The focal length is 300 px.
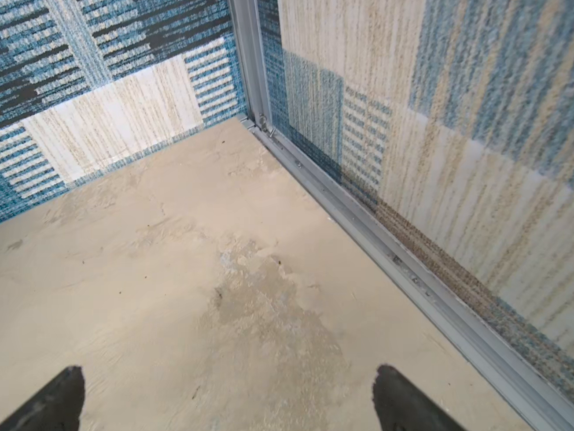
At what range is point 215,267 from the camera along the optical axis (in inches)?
11.87

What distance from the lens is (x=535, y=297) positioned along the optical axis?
0.249 m

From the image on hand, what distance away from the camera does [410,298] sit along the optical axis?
0.273 metres

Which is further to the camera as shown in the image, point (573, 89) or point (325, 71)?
point (325, 71)

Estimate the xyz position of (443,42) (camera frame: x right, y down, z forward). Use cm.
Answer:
(10.2, -10.9, 22.6)

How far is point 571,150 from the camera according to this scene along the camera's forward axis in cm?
19.3

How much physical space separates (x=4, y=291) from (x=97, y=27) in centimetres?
33.9

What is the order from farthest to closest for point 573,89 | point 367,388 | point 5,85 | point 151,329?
point 5,85, point 151,329, point 367,388, point 573,89

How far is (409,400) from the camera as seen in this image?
8.5cm

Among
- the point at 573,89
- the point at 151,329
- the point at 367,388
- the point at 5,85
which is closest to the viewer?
the point at 573,89

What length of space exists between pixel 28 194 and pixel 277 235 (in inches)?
16.63

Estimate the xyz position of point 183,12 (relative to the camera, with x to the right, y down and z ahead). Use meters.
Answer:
(-0.149, -0.272, 0.408)

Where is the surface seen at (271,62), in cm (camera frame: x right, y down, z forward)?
(-2.6, -21.6, 45.5)

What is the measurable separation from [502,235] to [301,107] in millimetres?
278

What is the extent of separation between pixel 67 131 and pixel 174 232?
0.253 meters

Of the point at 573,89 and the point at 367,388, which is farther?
the point at 367,388

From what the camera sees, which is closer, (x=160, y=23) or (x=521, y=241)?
(x=521, y=241)

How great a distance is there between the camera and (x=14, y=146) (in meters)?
0.373

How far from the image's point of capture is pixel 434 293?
12.10 inches

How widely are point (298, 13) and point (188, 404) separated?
0.385 meters

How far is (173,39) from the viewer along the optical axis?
41.8 cm

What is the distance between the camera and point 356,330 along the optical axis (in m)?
0.255

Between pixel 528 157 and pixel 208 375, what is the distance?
0.259m
